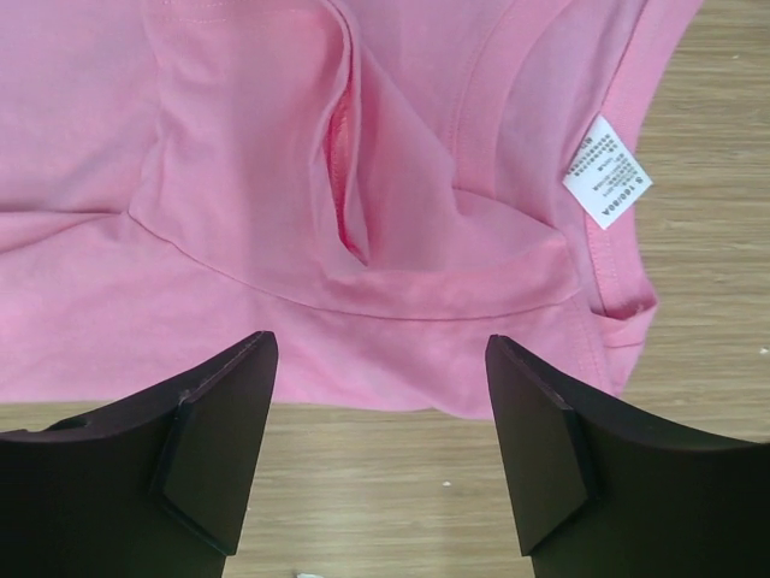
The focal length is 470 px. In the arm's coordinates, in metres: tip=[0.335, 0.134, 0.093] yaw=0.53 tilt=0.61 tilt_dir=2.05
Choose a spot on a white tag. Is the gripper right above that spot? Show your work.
White tag: pixel (605, 177)
Going straight down, the gripper lands at: (376, 282)
Offset right in the image ≈ 0.105 m
Offset up in the image ≈ 0.050 m
Image right, in the arm's axes = (cos(yaw), sin(yaw)) = (cos(0.53), sin(0.53)) = (0.863, 0.506)
Image up, in the arm's axes = (-sin(yaw), cos(yaw)) = (-0.506, 0.863)
Move = offset right · image right + offset up · image up = 0.105 · (0.863, 0.506) + 0.050 · (-0.506, 0.863) = (0.065, 0.096) m
Goal = tip + move = (0.335, 0.134) + (0.065, 0.096) = (0.400, 0.230) m
Distance to move = √(0.065² + 0.096²) = 0.116 m
Lined up (within 0.02 m)? 0.116 ≥ 0.02, so no
